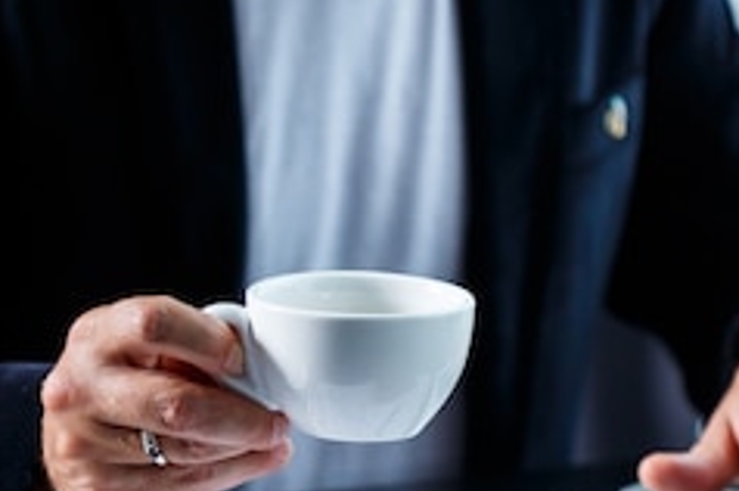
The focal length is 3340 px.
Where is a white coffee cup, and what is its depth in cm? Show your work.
Position in the image: (352, 349)
Edge pixels: (206, 309), (467, 352)
Span in the image = √((467 - 206)² + (352 - 309)²) = 265 px
Physical span ≈ 10.1 cm
Distance = focal length · physical span / span in the image = 3340 · 10.1 / 265 = 127.3 cm
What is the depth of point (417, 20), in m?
1.862
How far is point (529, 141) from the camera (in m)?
1.858
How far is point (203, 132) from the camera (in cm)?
174.0
